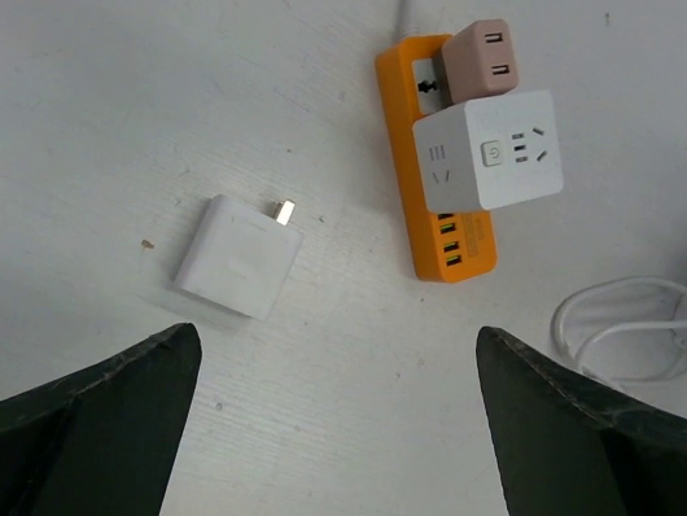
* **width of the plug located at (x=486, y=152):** 8 cm
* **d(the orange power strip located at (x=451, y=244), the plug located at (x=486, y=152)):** 8 cm
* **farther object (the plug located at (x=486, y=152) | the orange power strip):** The orange power strip
